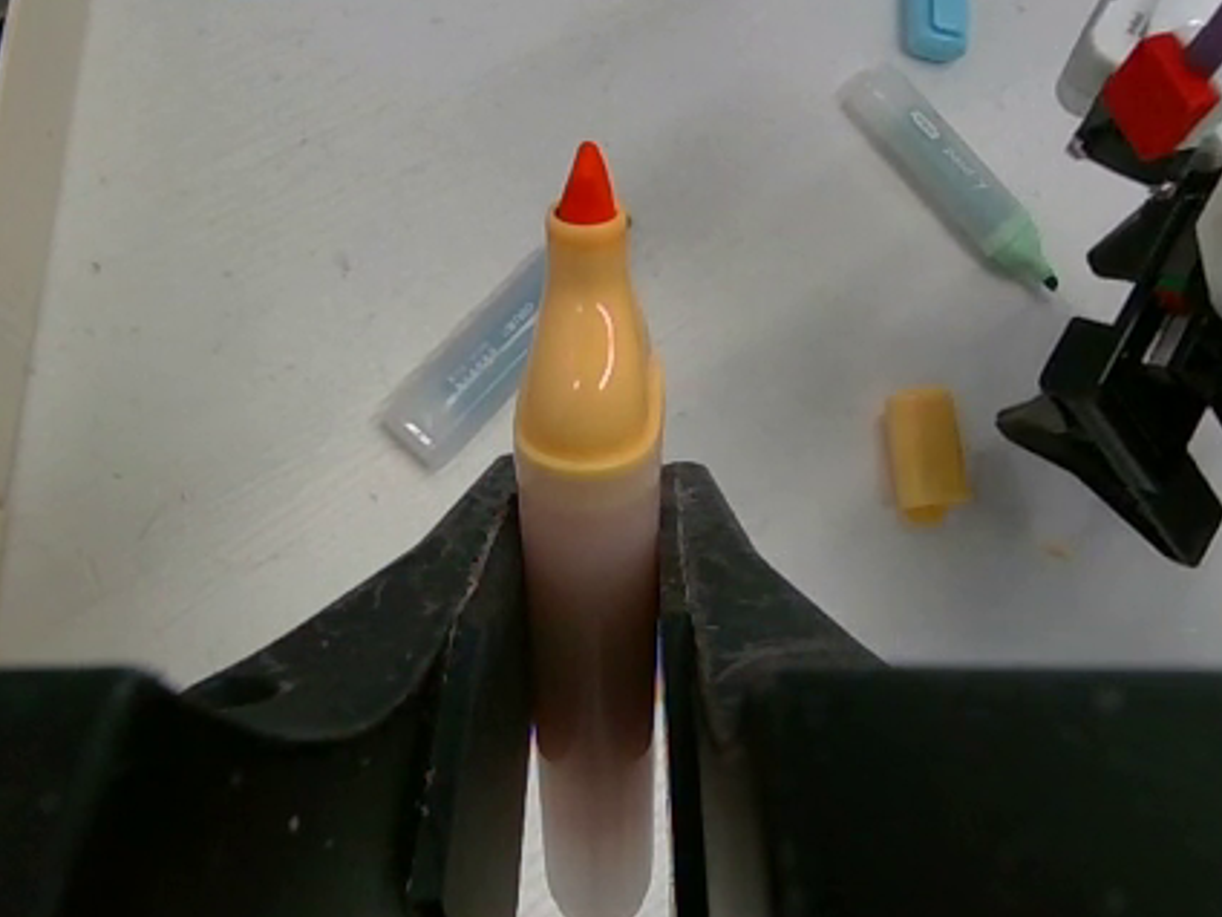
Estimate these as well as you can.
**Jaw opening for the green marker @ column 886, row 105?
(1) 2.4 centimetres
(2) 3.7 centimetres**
1

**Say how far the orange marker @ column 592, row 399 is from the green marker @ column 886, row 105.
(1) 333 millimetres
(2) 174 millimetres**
1

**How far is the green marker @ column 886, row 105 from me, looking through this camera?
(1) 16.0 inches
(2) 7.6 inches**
1

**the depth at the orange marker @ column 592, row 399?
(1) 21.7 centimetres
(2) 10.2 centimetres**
2

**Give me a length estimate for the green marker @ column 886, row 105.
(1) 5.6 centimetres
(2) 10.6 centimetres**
2

